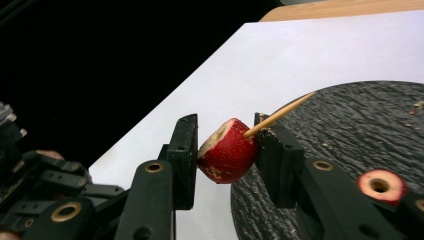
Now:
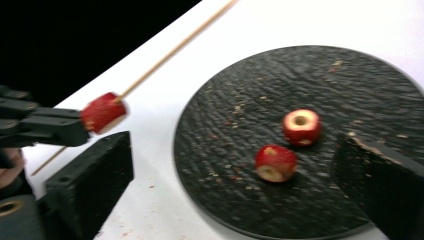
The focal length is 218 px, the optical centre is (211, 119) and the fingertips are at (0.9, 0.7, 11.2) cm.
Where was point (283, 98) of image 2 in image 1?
[350, 146]
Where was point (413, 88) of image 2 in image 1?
out of view
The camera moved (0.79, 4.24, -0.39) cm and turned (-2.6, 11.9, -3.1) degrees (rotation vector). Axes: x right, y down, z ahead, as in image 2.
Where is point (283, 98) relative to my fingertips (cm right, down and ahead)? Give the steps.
In image 1: (350, 146)
Lens distortion: small
Corrected for the turn = (350, 146) rotated by (2.6, -11.9, 3.1) degrees = (291, 139)
Disparity in y = 139 − 98 = 41 px
Pixels from centre = 139 − 119 = 20 px
Depth = (focal length × move down − pixels from centre × move ahead) / disparity = (218 × 4.24 − 20 × (-0.39)) / 41 = (924.32 − (-7.8)) / 41 = 932.12 / 41 = 22.7 cm
Right of the camera = (x − centre x) × depth / focal length = (283 − 211) × 22.7 / 218 = 7.5 cm
Down from the camera = (y − centre y) × depth / focal length = (98 − 119) × 22.7 / 218 = -2.2 cm
From the fingertips = (right, down, depth) − fingertips = (7.5, -2.2, 22.7) − (0.9, 0.7, 11.2) = (6.6, -2.9, 11.5) cm
Between the fingers? no
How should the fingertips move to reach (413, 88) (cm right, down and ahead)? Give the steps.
In image 1: out of view, so can't triangulate
Estimated depth ≈ 16.5 cm
Right of the camera = (x − centre x) × depth / focal length = (413 − 211) × 16.5 / 218 = 15.3 cm
Down from the camera = (y − centre y) × depth / focal length = (88 − 119) × 16.5 / 218 = -2.3 cm
From the fingertips = (right, down, depth) − fingertips = (15.3, -2.3, 16.5) − (0.9, 0.7, 11.2) = (14.4, -3.0, 5.3) cm
Between the fingers? no
